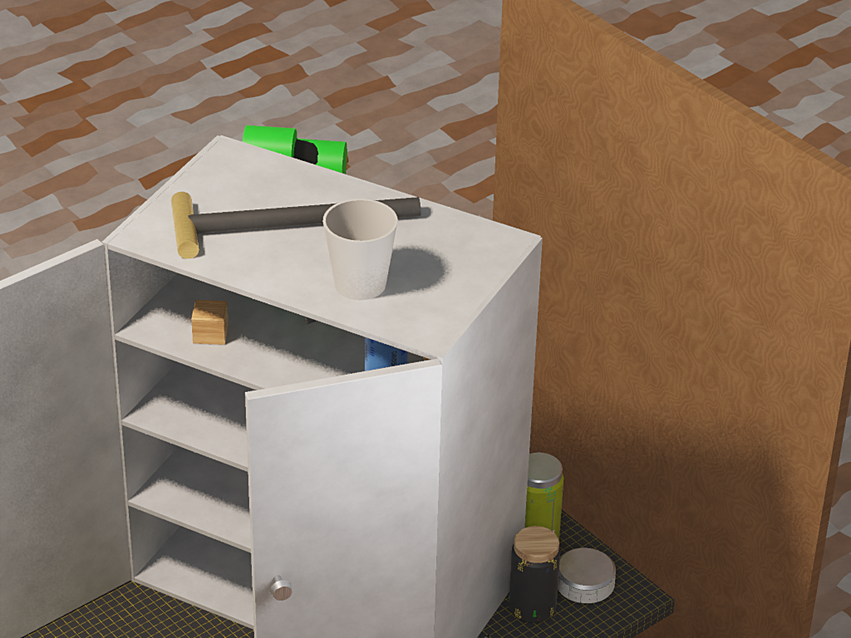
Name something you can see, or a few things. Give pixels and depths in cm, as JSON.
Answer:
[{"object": "cup", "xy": [360, 246], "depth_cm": 280.8}, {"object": "jar", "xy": [534, 574], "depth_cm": 320.8}]

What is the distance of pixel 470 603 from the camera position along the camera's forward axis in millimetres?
3175

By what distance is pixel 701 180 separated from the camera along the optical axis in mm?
3374

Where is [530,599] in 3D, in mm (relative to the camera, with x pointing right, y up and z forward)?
(145, -388, 3238)

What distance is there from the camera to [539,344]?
3.873 metres

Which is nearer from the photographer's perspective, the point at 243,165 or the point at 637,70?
the point at 243,165

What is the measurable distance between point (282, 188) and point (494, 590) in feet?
2.123

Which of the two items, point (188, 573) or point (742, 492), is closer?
point (188, 573)

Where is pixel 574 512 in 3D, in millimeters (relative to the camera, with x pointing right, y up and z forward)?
(254, -330, 3988)

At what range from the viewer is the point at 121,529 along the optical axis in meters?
3.252

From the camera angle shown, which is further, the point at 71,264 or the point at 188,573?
the point at 188,573

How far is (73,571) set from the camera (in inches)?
127.15

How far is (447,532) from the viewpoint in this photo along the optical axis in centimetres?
299.7

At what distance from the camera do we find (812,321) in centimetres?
330.1

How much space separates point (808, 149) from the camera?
10.442ft

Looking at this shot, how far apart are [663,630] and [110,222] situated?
5.879ft

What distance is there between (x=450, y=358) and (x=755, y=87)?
9.741ft

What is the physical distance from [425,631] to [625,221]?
2.663 ft
